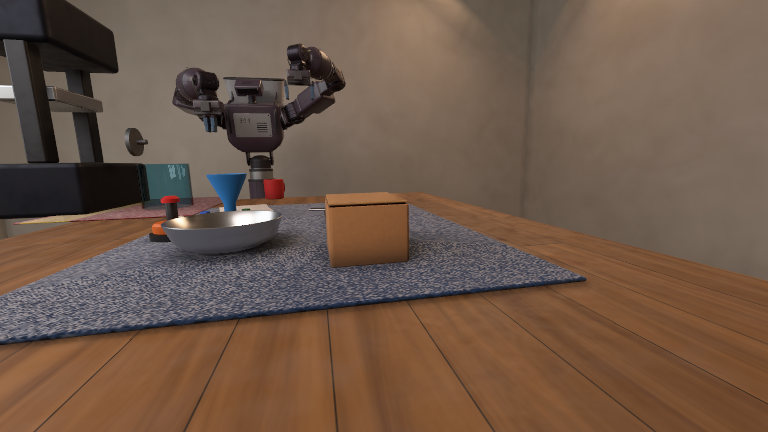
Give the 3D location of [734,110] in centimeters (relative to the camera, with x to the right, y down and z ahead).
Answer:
(204.8, -61.6, 189.0)

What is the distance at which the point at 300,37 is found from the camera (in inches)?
121.74

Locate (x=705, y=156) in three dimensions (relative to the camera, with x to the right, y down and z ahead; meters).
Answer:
(2.030, -0.376, 2.042)

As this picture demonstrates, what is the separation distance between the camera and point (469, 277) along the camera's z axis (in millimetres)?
423

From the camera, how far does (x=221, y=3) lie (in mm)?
2917

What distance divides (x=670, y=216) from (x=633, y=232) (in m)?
0.304

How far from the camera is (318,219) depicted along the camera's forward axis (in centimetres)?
89.3

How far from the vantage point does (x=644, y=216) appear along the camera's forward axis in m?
2.444

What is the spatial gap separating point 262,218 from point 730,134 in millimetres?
2660

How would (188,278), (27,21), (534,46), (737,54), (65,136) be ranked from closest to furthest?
(188,278)
(27,21)
(737,54)
(65,136)
(534,46)

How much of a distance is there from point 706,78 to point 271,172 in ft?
9.121

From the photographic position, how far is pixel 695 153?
2.095 metres

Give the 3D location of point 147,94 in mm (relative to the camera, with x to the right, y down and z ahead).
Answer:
(-2125, -1092, 2907)

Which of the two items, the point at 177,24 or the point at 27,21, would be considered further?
the point at 177,24

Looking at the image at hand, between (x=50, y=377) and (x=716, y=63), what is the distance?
3.033 metres

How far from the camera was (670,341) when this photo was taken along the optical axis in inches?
10.97

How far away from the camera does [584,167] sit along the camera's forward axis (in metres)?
2.964

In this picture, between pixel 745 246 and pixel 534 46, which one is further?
pixel 534 46

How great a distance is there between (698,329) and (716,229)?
8.080 feet

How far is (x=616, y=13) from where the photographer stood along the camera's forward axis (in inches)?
101.49

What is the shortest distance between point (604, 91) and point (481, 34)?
4.618ft

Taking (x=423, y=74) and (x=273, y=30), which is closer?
(x=273, y=30)

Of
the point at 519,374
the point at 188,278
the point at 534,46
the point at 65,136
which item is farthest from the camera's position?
the point at 534,46
